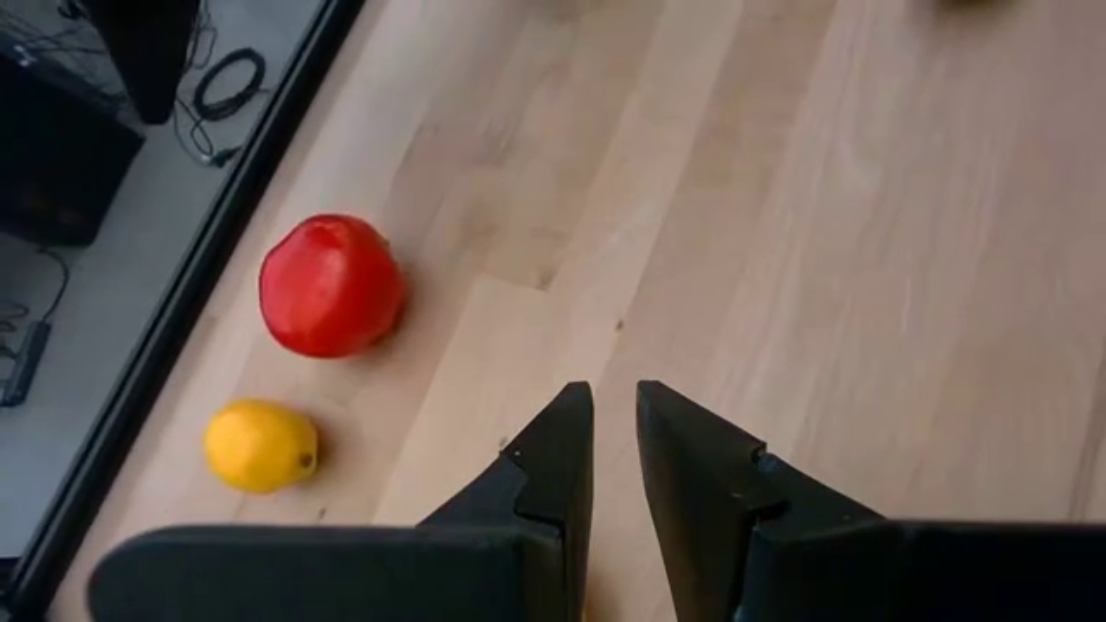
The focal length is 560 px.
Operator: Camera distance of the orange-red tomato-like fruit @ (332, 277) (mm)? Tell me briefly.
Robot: Along the camera's viewing axis, the orange-red tomato-like fruit @ (332, 277) is 295 mm out.
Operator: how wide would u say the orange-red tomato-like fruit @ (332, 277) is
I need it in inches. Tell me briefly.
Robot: Side to side, the width of the orange-red tomato-like fruit @ (332, 277) is about 3 in.
